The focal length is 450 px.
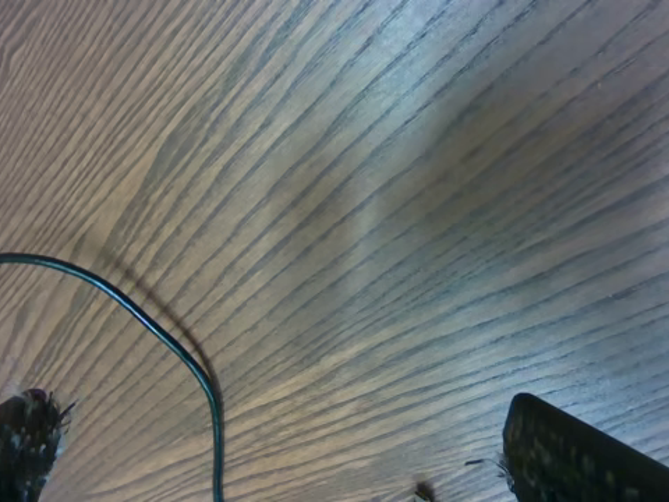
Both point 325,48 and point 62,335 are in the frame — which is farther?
point 62,335

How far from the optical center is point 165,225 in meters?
0.204

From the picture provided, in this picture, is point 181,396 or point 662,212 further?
point 181,396

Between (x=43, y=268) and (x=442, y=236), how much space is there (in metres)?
0.212

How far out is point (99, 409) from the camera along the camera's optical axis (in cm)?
26.1

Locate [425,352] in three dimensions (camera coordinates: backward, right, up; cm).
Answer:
(-18.8, 3.6, -4.1)

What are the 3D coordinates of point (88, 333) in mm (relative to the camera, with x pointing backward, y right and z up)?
(-243, -140, -47)

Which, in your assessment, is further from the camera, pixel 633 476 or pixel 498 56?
pixel 498 56

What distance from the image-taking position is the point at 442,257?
173 mm

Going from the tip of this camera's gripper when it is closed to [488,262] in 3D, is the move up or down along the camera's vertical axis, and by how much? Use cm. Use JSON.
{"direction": "up", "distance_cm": 3.0}

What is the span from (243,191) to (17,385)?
22.7cm

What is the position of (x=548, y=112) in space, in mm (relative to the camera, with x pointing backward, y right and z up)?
(-149, 67, 44)

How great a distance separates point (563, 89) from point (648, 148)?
3.0cm

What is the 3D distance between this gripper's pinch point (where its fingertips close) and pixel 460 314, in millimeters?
103

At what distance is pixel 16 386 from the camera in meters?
0.280

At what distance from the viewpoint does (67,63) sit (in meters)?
0.190

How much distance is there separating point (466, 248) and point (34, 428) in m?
0.142

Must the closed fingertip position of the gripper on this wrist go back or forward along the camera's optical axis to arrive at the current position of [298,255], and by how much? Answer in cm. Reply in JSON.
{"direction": "forward", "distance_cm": 9.6}

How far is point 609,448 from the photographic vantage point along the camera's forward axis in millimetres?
75

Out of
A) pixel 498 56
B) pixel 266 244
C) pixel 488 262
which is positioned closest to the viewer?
pixel 498 56

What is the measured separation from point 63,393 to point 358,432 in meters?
0.190

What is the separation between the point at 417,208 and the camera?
17.0cm

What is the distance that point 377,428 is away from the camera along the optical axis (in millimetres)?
207

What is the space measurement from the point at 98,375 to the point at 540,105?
0.257 metres

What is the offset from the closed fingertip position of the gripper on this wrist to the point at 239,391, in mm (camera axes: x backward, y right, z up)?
(-129, -38, -36)

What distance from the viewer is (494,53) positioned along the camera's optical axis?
14.8 centimetres

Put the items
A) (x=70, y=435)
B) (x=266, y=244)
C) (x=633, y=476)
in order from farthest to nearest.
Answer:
(x=70, y=435), (x=266, y=244), (x=633, y=476)
